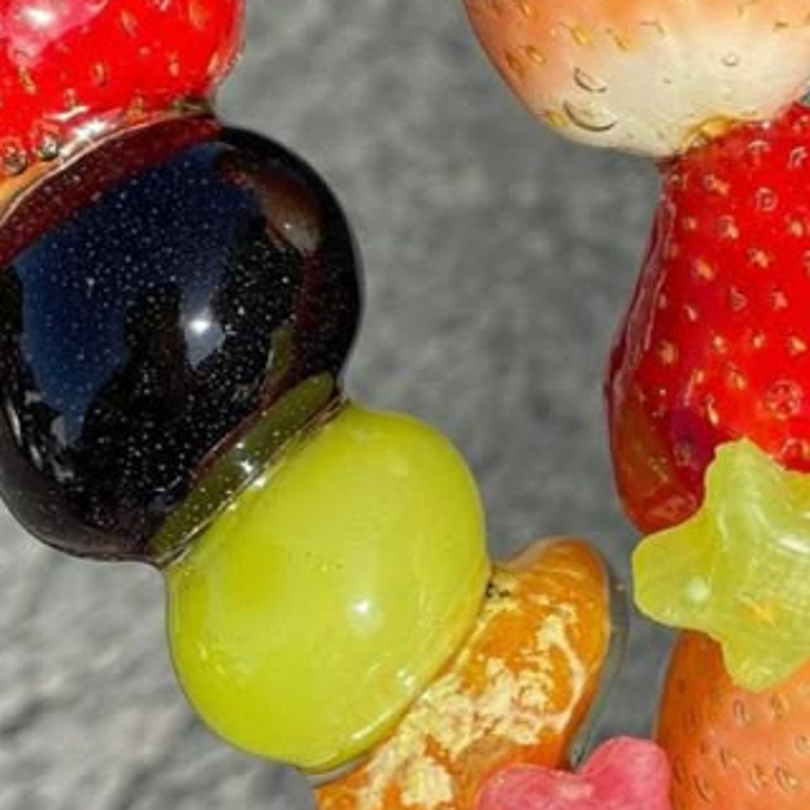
what is distance of the green grape at <330, 588> to the camera
Reply in plain English. That's 21.2 cm.
From this photo, how wide is the green grape at <330, 588>? Reply in plain English. I'd estimate 2.6 cm.
is the dark purple grape at <153, 330> thinner than 2 cm across no
